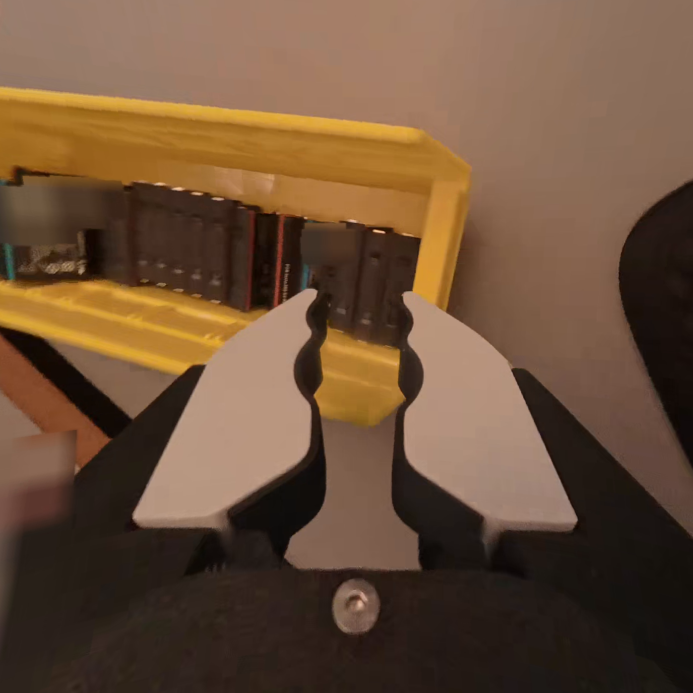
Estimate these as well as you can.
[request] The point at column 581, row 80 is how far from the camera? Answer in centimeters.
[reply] The point at column 581, row 80 sits about 18.3 cm away.
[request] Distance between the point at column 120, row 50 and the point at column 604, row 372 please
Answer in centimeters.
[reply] Approximately 35.5 cm.
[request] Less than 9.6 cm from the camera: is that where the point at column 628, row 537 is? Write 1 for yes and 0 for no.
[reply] 1
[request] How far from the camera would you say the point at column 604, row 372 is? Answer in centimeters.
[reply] Around 21.7 cm.
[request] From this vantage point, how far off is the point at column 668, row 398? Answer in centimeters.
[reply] About 20.2 cm from the camera.
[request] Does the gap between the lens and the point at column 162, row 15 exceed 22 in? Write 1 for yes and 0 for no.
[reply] 0
